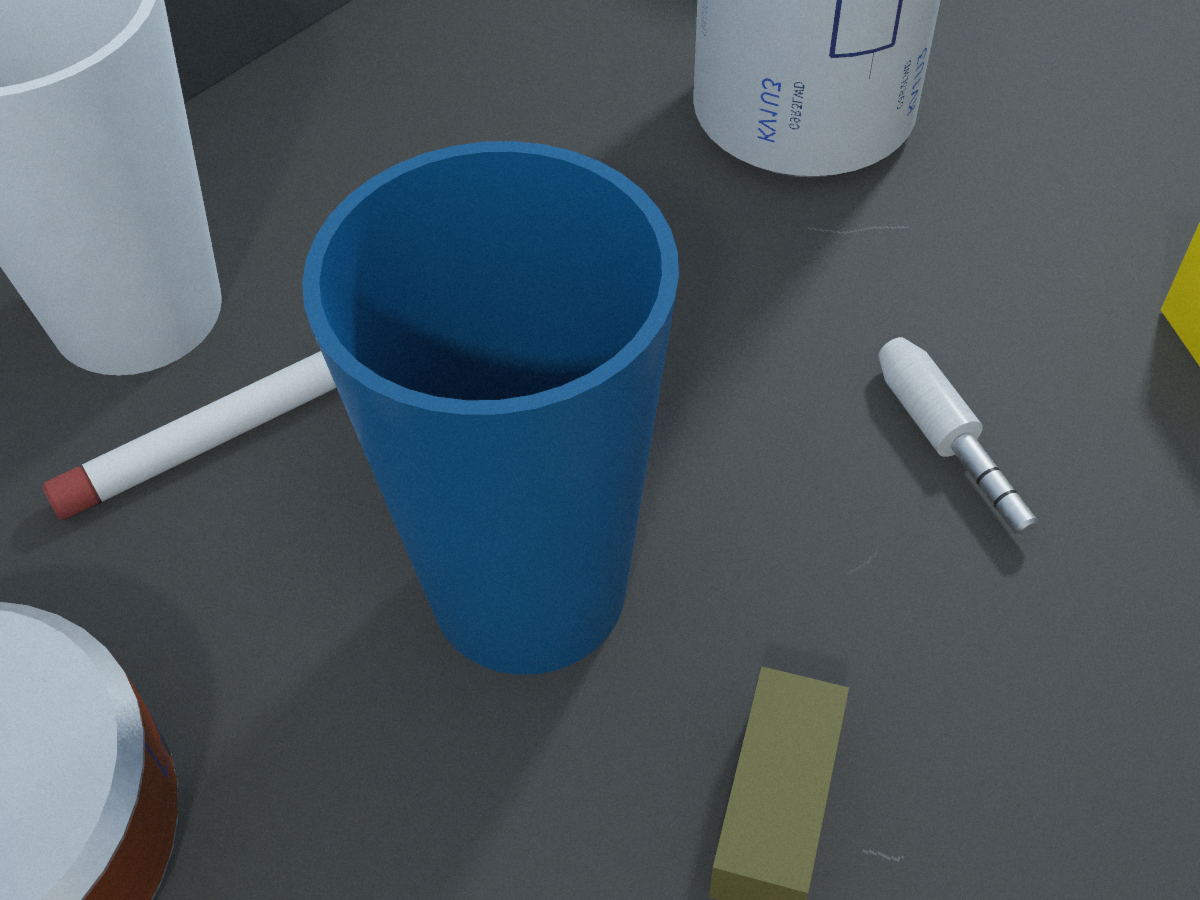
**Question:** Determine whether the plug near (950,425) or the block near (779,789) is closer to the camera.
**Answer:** The block is closer to the camera.

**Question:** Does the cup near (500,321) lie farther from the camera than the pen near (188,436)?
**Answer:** No

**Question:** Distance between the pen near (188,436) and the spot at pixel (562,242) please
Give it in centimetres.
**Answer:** I get 13 cm.

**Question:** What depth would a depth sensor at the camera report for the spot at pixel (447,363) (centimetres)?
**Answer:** The spot at pixel (447,363) sits about 30 cm away.

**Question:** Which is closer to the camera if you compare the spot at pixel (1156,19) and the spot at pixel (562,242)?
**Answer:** It looks like the spot at pixel (562,242) is nearer.

